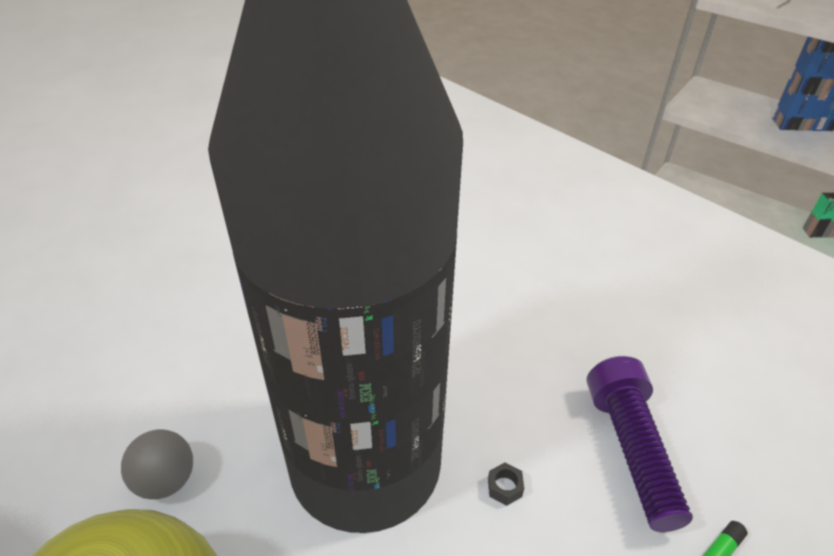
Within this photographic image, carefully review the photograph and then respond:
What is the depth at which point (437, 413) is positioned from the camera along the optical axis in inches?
10.42

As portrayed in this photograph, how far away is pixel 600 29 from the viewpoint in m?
2.407

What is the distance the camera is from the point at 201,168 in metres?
0.505

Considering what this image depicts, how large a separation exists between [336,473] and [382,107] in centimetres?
15.8

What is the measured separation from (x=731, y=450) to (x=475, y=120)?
34.1 centimetres

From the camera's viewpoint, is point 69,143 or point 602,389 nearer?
point 602,389

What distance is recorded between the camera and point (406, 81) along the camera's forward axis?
165 millimetres

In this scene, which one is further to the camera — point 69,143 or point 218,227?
point 69,143

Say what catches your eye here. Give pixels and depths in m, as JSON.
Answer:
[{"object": "bolt", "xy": [639, 440], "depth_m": 0.307}, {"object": "ball", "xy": [156, 464], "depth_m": 0.289}]

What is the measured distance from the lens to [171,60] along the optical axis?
63.8 centimetres

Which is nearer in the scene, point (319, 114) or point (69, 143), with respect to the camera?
point (319, 114)

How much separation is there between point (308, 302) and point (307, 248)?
22mm

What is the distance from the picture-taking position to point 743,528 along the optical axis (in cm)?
29.1

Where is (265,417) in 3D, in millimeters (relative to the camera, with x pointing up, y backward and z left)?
(-74, -341, 80)

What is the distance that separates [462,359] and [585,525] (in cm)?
11.1

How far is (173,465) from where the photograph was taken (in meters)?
0.292

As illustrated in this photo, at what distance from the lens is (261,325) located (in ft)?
0.703

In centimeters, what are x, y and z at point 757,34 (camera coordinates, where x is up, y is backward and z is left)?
(90.0, -238.8, -125.6)
